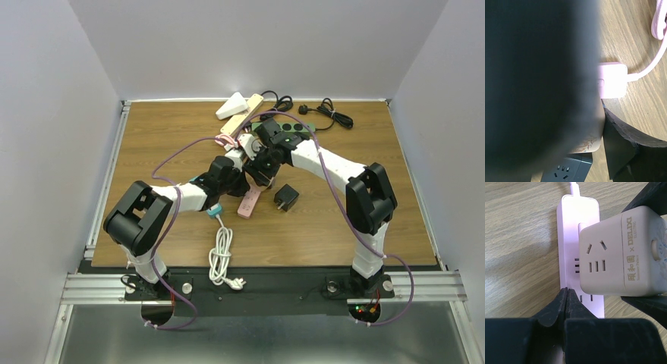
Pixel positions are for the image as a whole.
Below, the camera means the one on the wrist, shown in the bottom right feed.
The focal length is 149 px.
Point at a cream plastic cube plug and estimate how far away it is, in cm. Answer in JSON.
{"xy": [622, 254], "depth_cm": 9.8}
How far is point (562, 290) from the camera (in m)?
0.137
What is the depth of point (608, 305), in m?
0.200
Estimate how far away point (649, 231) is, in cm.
8.9
